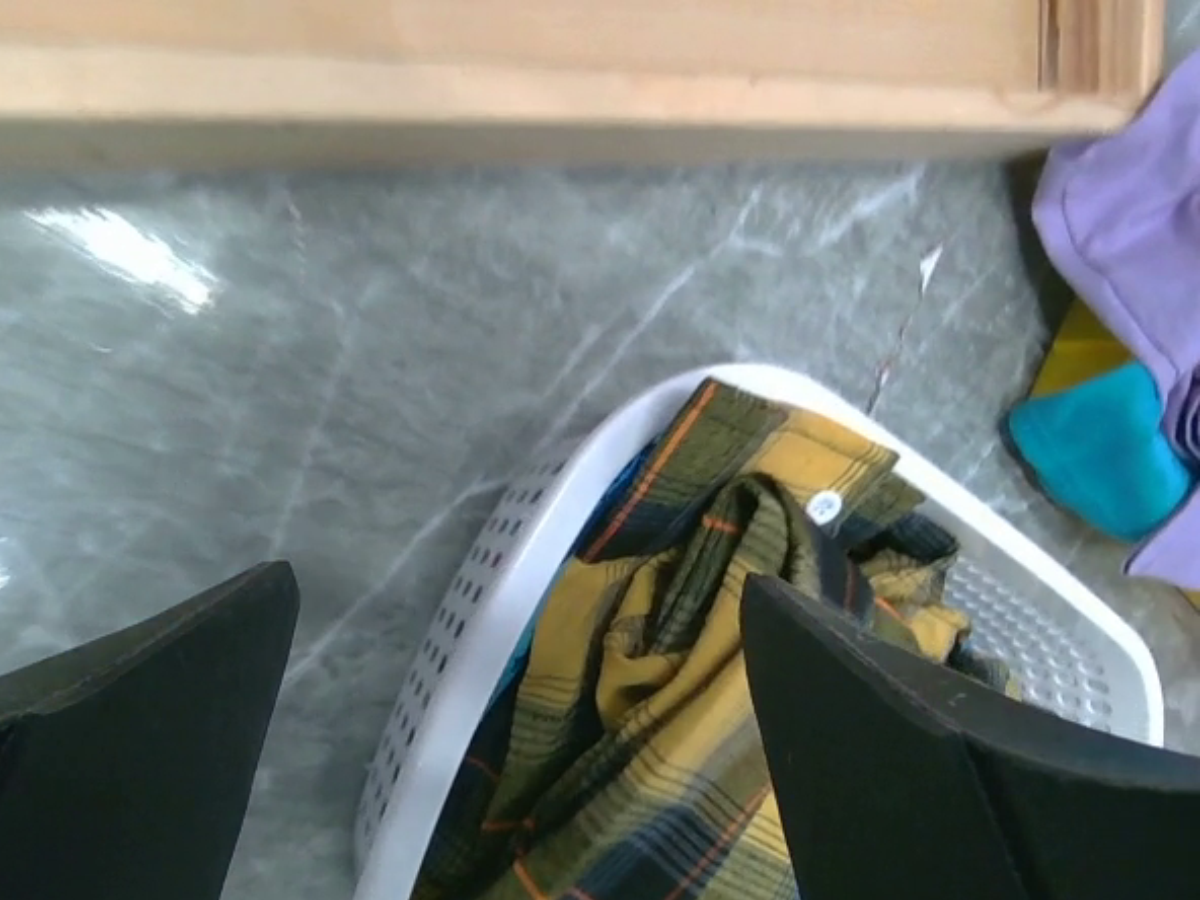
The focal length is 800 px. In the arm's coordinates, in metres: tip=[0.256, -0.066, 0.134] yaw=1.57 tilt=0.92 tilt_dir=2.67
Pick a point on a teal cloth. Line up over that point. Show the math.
Teal cloth: pixel (1093, 444)
Spot straight below the gripper: (334, 512)
Gap right in the image ≈ 0.349 m
Gap up in the image ≈ 0.022 m
Image right, in the arm's axes = (cos(yaw), sin(yaw)) = (cos(1.57), sin(1.57)) = (0.001, 1.000)
Image up, in the arm's axes = (-sin(yaw), cos(yaw)) = (-1.000, 0.001)
Move = gap right × image right + gap up × image up = 0.349 × (0.001, 1.000) + 0.022 × (-1.000, 0.001) = (-0.022, 0.349) m
Target = tip + move = (0.256, -0.066) + (-0.022, 0.349) = (0.234, 0.283) m
Distance to move = √((-0.022)² + 0.349²) = 0.350 m
Lined up to begin with (within 0.02 m)? 0.350 ≥ 0.02, so no
